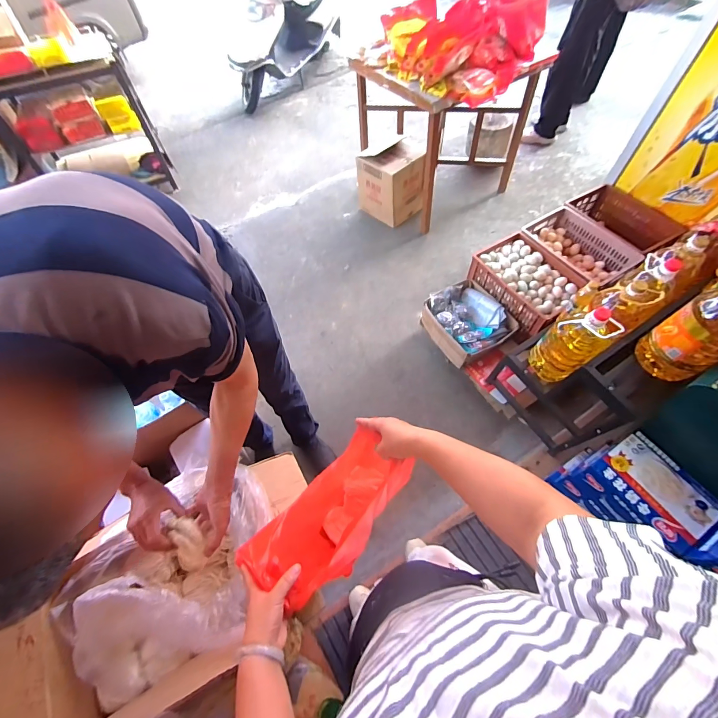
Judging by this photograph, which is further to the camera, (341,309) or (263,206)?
(263,206)

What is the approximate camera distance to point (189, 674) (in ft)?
2.312

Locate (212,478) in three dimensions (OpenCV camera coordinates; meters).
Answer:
(-0.305, 0.249, 0.718)

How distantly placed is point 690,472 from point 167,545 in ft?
4.405

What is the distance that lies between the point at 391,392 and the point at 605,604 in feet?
4.731

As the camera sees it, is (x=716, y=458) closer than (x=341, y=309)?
Yes

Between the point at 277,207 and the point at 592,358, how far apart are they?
218.5 centimetres

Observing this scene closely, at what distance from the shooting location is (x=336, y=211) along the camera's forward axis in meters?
2.329

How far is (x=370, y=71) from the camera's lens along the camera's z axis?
71.22 inches

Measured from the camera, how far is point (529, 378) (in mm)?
1277

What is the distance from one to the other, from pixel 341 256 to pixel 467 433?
126.7 cm

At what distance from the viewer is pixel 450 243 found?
2091 millimetres

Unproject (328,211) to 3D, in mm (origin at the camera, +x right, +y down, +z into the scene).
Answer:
(-206, -1002, 2348)

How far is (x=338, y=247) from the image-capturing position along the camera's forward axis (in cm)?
215.6

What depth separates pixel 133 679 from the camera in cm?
76.7

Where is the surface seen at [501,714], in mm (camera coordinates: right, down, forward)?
(85, 211, 205)

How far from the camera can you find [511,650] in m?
0.232

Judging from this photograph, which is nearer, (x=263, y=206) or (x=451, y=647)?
(x=451, y=647)

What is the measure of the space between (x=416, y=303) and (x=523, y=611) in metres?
1.677

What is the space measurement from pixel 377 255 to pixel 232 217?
3.569 feet

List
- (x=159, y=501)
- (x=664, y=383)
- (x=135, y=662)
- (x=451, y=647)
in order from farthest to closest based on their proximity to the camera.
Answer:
(x=664, y=383) > (x=135, y=662) > (x=159, y=501) > (x=451, y=647)

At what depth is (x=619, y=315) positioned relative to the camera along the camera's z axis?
3.641 ft

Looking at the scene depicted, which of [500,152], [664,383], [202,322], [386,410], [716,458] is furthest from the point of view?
[500,152]
